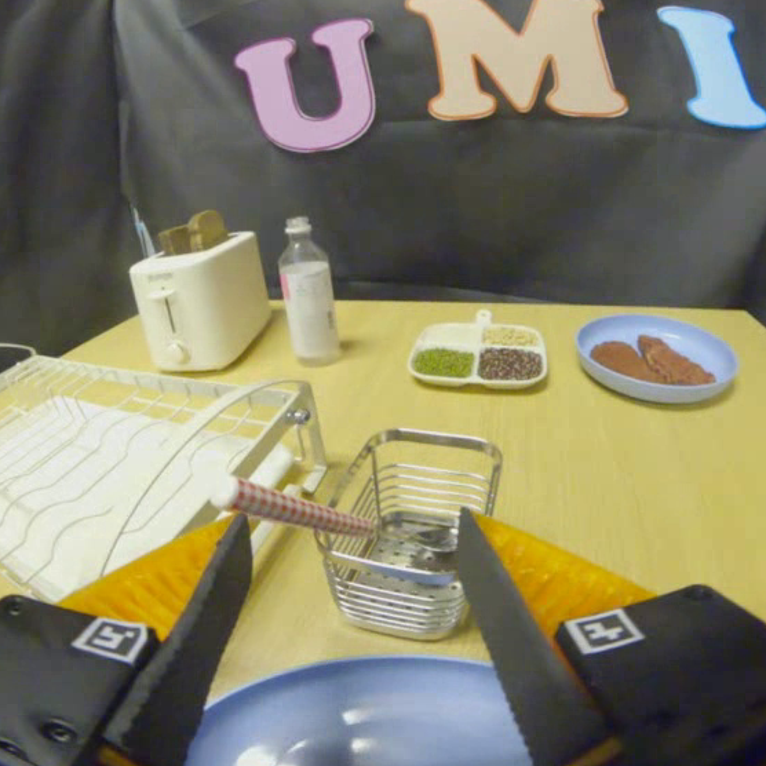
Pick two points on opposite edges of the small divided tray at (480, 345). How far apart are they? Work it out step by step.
Real size ≈ 16.1 cm
Opposite edges: (412, 349), (544, 349)
Size in the image = 544 - 412 = 132 px
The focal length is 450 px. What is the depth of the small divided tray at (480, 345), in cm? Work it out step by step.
Depth = focal length × real size / size in the image = 450 × 16.1 / 132 = 54.9 cm
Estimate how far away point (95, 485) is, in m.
0.360
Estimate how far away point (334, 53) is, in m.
0.697
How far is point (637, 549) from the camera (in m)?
0.242
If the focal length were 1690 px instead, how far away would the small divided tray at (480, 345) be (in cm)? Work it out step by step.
Depth = focal length × real size / size in the image = 1690 × 16.1 / 132 = 206.1 cm
